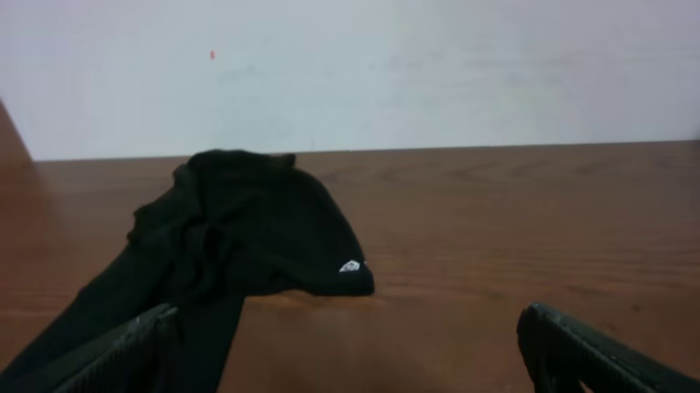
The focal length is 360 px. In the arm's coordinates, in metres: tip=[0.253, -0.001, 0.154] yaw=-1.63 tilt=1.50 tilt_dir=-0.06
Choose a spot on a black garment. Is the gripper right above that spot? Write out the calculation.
Black garment: pixel (244, 234)
Going straight down, the gripper lands: below the picture
Gap right in the picture ≈ -0.118 m
Gap up in the picture ≈ 0.248 m
Picture right, in the arm's axes = (cos(yaw), sin(yaw)) = (cos(-1.63), sin(-1.63)) = (-0.059, -0.998)
Picture up, in the arm's axes = (-sin(yaw), cos(yaw)) = (0.998, -0.059)
Move = gap right × picture right + gap up × picture up = -0.118 × (-0.059, -0.998) + 0.248 × (0.998, -0.059) = (0.254, 0.103) m
New position = tip + move = (0.253, -0.001) + (0.254, 0.103) = (0.507, 0.102) m
Length of the move = √(0.254² + 0.103²) = 0.274 m
Lined up (within 0.02 m)? 0.274 ≥ 0.02, so no
